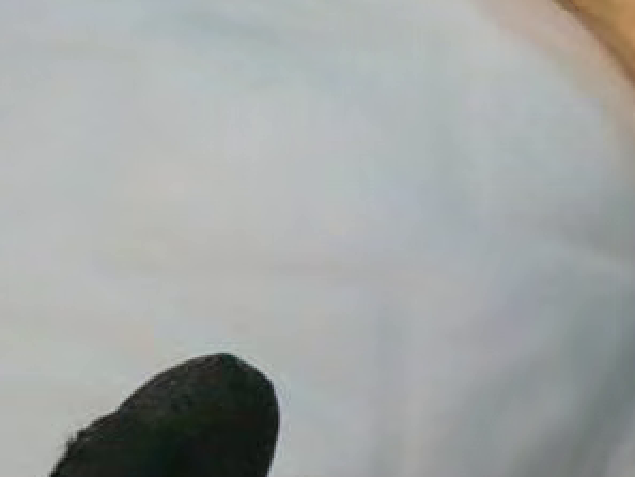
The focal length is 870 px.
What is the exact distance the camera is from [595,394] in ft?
0.894

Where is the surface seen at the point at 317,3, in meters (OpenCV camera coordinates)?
(0.001, -0.080, 0.317)

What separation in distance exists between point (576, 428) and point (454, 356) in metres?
0.054

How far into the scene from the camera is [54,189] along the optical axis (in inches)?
11.11

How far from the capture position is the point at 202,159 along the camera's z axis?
282 mm

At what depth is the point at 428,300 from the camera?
0.841 ft

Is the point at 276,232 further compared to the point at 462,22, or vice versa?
the point at 462,22

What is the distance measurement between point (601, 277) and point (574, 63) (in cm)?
7.4

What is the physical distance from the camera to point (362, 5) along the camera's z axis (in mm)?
314

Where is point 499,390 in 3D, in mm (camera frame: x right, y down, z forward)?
(54, 45, 254)

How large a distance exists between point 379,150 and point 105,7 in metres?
0.115

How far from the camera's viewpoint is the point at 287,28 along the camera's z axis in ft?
1.020

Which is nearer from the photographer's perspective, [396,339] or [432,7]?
[396,339]

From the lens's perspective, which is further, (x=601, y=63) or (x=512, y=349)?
(x=601, y=63)

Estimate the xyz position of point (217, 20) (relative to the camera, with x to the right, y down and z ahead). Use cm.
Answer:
(-3.3, -7.3, 31.7)

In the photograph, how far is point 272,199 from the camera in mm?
271

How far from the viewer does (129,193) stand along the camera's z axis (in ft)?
0.910

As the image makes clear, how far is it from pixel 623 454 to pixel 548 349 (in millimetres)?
58

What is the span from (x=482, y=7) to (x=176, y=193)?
0.123 metres

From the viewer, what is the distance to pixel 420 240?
26.4 cm

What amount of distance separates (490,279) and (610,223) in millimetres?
48
